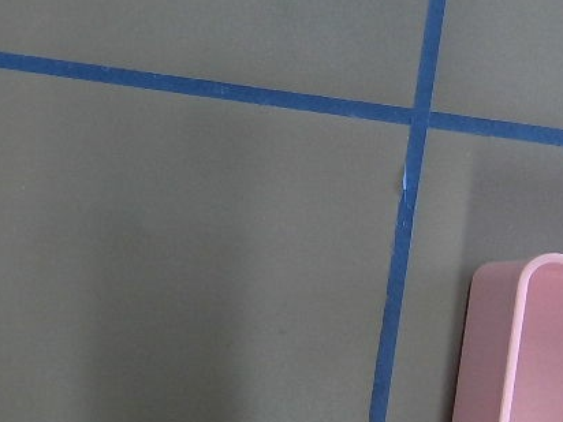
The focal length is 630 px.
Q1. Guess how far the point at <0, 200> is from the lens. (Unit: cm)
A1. 37.7 cm.

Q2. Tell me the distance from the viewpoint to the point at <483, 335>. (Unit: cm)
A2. 32.2 cm.

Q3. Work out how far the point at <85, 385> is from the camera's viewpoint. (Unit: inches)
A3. 14.7 in.

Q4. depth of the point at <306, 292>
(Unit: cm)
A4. 37.2 cm.

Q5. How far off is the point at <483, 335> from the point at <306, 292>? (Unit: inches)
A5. 4.0 in.

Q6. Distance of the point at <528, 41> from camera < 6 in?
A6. No.

